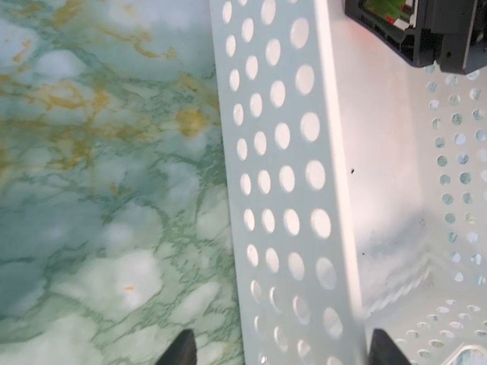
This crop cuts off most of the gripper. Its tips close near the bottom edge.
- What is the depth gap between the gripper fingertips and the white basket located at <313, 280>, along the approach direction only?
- 14 millimeters
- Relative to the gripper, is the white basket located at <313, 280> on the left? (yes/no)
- no
